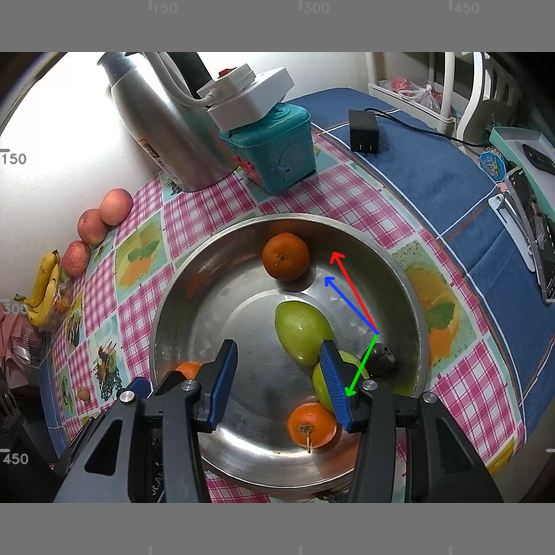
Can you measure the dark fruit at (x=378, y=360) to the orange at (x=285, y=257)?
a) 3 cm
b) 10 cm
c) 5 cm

b

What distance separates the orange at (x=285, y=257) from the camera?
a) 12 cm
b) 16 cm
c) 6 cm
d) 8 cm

b

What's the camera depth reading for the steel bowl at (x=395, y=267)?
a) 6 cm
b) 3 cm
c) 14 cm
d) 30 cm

c

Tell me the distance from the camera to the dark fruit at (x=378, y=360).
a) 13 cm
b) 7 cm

a

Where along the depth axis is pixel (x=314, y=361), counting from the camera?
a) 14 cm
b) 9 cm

a

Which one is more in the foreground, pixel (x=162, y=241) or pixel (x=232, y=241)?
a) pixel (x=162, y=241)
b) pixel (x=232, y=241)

b

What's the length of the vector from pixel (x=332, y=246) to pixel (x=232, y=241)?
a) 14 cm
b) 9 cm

b

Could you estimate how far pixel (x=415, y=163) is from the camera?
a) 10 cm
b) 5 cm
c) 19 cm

c

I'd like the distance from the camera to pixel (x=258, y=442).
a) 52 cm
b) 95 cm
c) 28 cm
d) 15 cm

d

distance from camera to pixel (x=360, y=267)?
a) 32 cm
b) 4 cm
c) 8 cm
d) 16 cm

d

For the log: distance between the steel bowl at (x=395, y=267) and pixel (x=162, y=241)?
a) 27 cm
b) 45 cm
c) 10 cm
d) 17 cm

a

